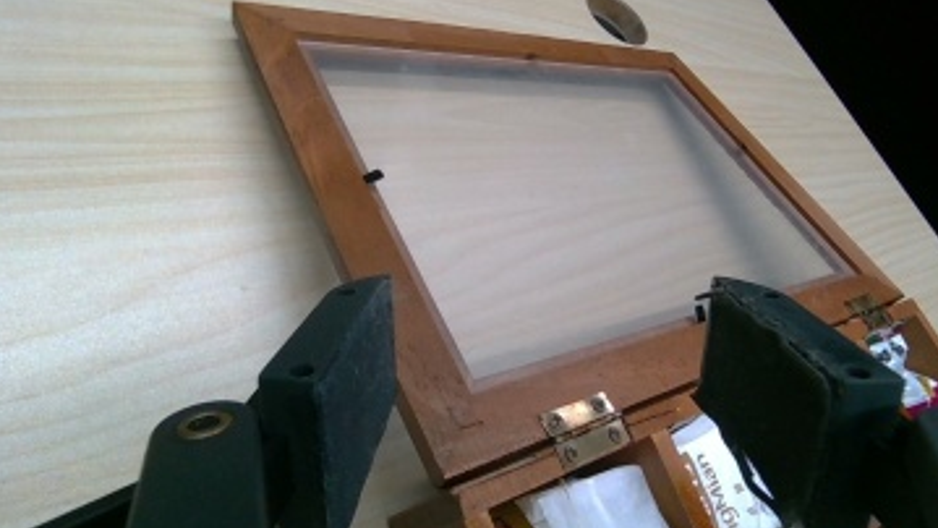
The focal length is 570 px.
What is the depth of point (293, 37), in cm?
21.1
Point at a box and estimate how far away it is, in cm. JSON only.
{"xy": [539, 179], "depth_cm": 26.6}
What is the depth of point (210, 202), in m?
0.186
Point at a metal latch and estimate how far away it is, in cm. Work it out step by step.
Location: (586, 427)
Edges: (573, 404), (598, 456)
Apparent size = √((598 - 573)² + (456 - 404)²) = 58 px
True size ≈ 1.5 cm
Distance = focal length × true size / apparent size = 570 × 1.5 / 58 = 14.7 cm
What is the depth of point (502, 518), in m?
0.151
